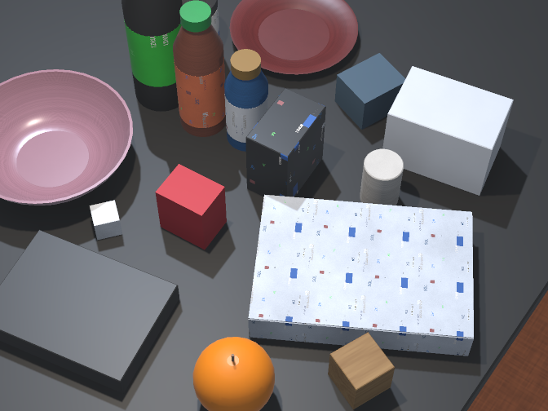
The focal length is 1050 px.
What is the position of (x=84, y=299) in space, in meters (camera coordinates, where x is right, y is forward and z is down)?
(-0.176, 0.985, 0.088)

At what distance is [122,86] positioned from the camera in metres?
1.172

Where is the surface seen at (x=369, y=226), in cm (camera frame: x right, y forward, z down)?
(9.2, 102.3, 2.0)

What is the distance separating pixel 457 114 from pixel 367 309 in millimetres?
225

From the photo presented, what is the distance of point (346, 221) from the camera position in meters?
1.026

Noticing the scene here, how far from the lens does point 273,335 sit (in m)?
0.984

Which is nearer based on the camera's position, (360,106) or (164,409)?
(164,409)

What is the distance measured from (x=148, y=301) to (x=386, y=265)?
22.6cm

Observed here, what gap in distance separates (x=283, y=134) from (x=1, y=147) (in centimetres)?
30.6

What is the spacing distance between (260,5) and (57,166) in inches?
12.33

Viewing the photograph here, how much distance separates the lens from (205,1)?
1114 millimetres

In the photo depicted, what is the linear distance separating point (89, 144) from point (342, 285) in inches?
12.71

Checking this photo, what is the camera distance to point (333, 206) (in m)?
1.036

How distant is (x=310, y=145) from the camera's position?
1.055 m

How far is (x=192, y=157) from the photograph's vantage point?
1.114m

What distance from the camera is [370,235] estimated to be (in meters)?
1.017

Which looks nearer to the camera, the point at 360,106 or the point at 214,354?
the point at 214,354

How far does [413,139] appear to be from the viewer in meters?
1.064

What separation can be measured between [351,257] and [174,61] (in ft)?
0.870

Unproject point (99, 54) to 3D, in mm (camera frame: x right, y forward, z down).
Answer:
(-197, 1199, -171)
